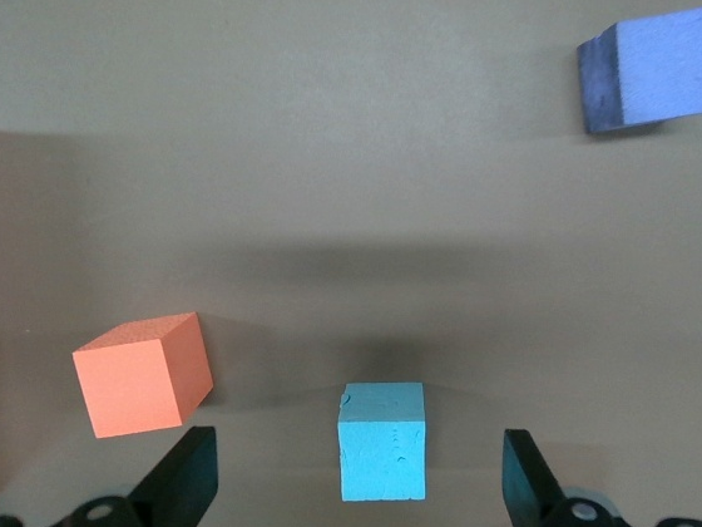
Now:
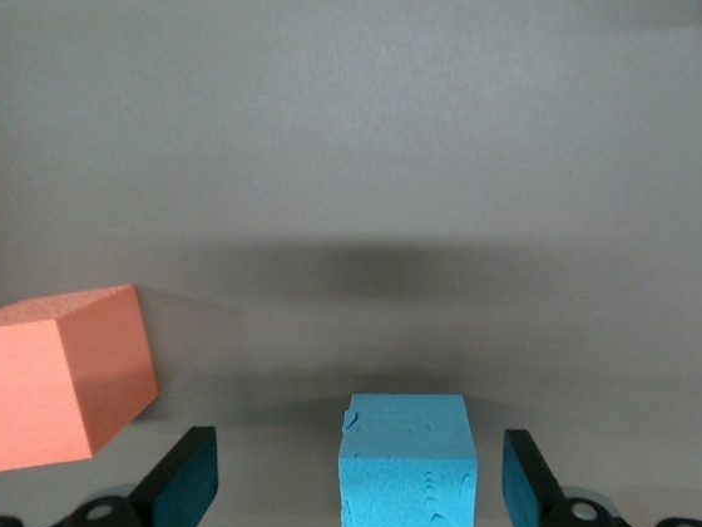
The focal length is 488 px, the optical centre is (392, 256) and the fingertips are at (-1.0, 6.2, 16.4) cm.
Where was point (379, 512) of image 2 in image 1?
[364, 456]
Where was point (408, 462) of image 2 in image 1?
[381, 424]
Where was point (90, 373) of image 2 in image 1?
[178, 373]
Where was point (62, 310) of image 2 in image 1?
[159, 332]
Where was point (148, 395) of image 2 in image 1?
[207, 387]
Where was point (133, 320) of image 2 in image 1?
[197, 336]
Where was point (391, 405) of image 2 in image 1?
[373, 390]
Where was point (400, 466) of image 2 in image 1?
[376, 427]
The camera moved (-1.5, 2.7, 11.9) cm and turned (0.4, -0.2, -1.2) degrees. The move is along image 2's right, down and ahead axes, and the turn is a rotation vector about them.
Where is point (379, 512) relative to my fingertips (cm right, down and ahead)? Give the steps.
Same point in image 1: (364, 456)
Lens distortion: small
Corrected for the turn = (364, 456) rotated by (-0.4, 0.2, 1.2) degrees = (361, 459)
Disparity in y = 459 - 512 = -53 px
Pixels from centre = 459 - 256 = 203 px
Depth = (focal length * move down - pixels from centre * move ahead) / disparity = (488 * 2.7 - 203 * 11.9) / (-53) = (1317.6 - 2415.7) / (-53) = -1098.1 / (-53) = 20.7 cm
Right of the camera = (x - centre x) * depth / focal length = (379 - 392) * 20.7 / 488 = -0.6 cm
Down from the camera = (y - centre y) * depth / focal length = (512 - 256) * 20.7 / 488 = 10.9 cm
Offset = (right, down, depth) - fingertips = (-0.6, 10.9, 20.7) - (-1.0, 6.2, 16.4) = (0.4, 4.7, 4.3) cm
Would closing now pinch that exact spot? no
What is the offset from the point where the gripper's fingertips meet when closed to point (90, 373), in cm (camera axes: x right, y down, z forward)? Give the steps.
Same point in image 1: (178, 373)
Lens distortion: small
Corrected for the turn = (178, 373) rotated by (-0.4, 0.2, 1.2) degrees = (177, 372)
Disparity in x = 177 - 90 = 87 px
Pixels from centre = 177 - 392 = -215 px
Depth = (focal length * move right - pixels from centre * move ahead) / disparity = (488 * (-1.5) - (-215) * 11.9) / 87 = (-732 - (-2558.5)) / 87 = 1826.5 / 87 = 21.0 cm
Right of the camera: about -13.2 cm
Down from the camera: about 5.1 cm
Offset = (right, down, depth) - fingertips = (-13.2, 5.1, 21.0) - (-1.0, 6.2, 16.4) = (-12.2, -1.1, 4.6) cm
Would closing now pinch that exact spot? no
